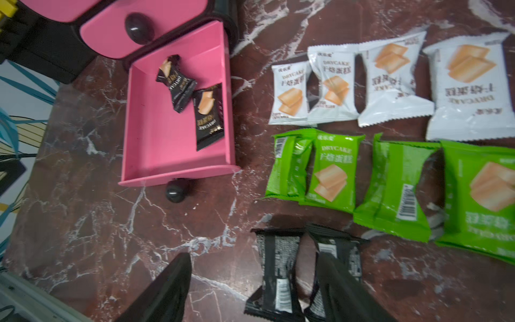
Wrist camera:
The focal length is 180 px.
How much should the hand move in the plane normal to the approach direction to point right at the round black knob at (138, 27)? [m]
left: 0.132 m / up: 0.121 m
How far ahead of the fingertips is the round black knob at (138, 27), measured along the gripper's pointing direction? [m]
0.181 m
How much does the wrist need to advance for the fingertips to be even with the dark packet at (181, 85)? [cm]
20.9 cm
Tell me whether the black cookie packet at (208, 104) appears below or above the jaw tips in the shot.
above
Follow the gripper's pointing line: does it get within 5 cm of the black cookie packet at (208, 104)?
no
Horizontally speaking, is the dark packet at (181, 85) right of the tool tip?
no
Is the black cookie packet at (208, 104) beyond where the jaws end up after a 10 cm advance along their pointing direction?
yes
